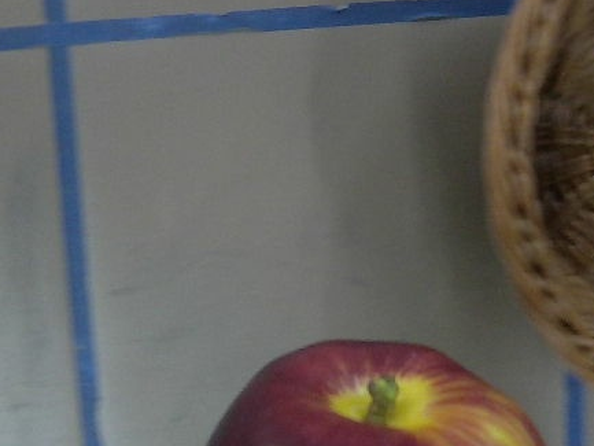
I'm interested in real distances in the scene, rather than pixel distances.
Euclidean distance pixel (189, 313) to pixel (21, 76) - 5.1 in
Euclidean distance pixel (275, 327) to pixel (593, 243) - 6.1 in
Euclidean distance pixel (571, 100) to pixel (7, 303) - 11.0 in
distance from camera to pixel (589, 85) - 11.8 in
